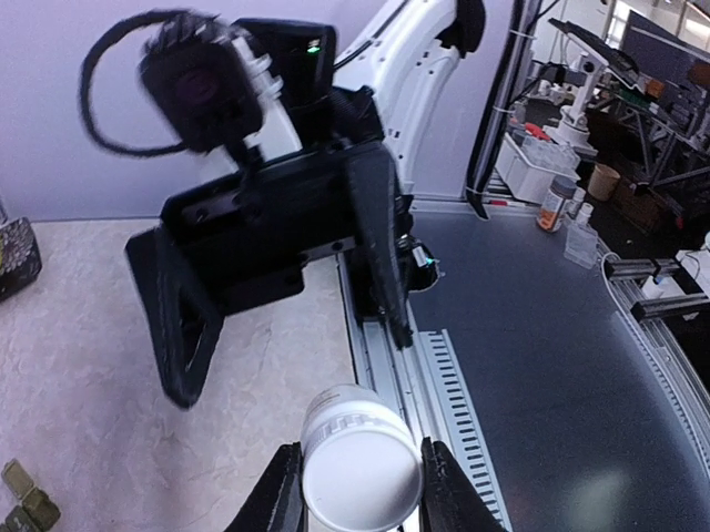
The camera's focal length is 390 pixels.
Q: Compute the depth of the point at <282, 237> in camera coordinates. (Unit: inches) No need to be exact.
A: 7 inches
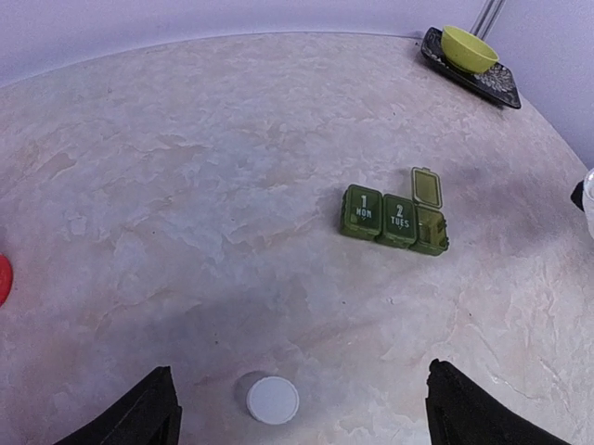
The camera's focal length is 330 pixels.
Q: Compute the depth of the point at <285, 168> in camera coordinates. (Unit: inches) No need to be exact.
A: 11 inches
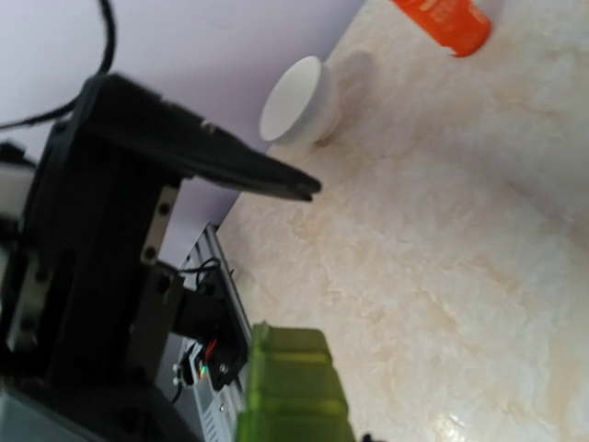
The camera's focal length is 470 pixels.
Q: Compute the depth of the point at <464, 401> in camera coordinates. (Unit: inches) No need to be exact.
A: 12 inches
